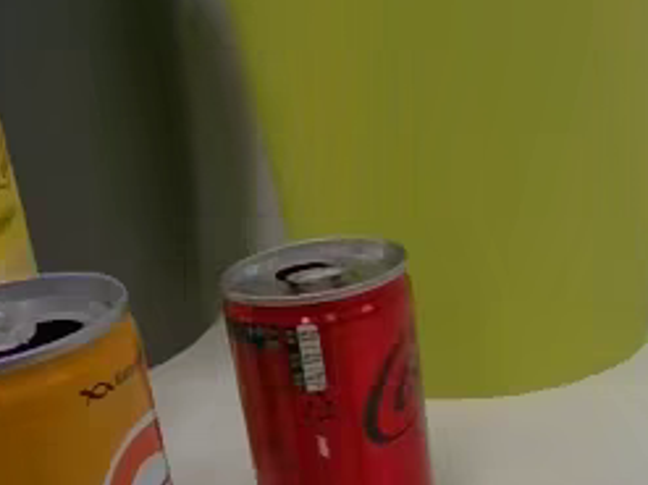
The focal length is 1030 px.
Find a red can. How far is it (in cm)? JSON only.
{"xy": [326, 360], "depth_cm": 27.0}
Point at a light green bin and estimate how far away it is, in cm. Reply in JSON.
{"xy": [484, 32], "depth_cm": 36.6}
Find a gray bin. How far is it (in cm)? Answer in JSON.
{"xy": [72, 27], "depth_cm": 44.7}
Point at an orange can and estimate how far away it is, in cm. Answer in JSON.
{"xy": [30, 470], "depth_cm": 17.7}
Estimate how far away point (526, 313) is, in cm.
41.5
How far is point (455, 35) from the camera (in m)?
0.368
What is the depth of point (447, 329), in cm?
42.4
